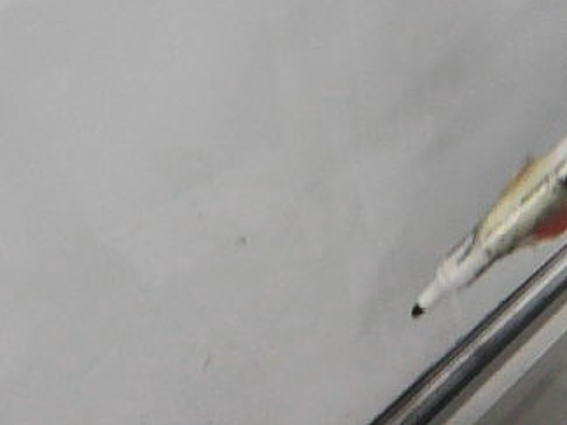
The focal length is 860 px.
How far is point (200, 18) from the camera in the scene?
0.268m

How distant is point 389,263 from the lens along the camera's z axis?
0.363m

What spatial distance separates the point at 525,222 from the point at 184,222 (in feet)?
0.391

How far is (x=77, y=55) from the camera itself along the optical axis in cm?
24.4

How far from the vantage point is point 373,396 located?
15.08 inches

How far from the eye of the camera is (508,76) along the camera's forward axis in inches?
15.17

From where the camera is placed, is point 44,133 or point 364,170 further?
point 364,170

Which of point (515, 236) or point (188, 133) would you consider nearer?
point (188, 133)

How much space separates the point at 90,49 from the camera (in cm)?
24.6

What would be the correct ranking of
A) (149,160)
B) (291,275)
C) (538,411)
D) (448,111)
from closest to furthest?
(149,160) → (291,275) → (448,111) → (538,411)

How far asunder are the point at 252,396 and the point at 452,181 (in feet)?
0.428

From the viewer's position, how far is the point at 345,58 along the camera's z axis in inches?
12.37

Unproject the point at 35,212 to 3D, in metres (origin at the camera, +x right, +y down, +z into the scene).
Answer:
(-0.070, 0.000, 0.247)

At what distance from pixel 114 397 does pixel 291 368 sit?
0.082m

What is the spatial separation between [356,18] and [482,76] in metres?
0.085

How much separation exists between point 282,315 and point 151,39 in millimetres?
120

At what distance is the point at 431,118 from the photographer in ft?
1.169

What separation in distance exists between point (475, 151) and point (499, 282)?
0.082 metres

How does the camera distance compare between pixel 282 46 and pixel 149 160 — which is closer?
pixel 149 160

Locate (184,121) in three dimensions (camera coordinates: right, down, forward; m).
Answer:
(-0.031, -0.029, 0.274)

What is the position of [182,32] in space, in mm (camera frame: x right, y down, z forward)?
(-30, -54, 265)

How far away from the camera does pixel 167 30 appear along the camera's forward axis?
0.261 metres

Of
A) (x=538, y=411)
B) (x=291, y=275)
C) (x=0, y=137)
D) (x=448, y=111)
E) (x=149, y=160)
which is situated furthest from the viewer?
(x=538, y=411)
